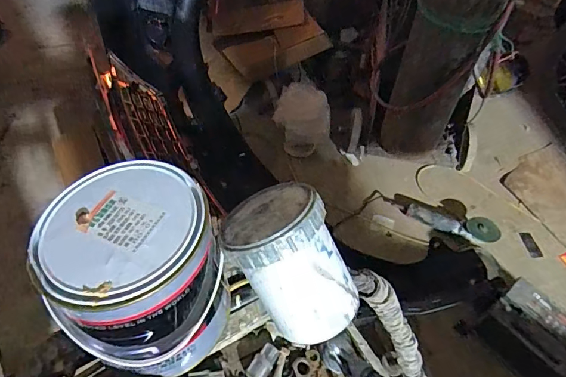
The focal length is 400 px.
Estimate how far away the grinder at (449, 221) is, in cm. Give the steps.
Edges: (391, 203), (500, 233)
Physical size ≈ 42.0 cm
Size in the image = sqrt((500 - 391)^2 + (233 - 203)^2) = 113 px
Depth = focal length * physical size / size in the image = 400 * 42.0 / 113 = 148.7 cm
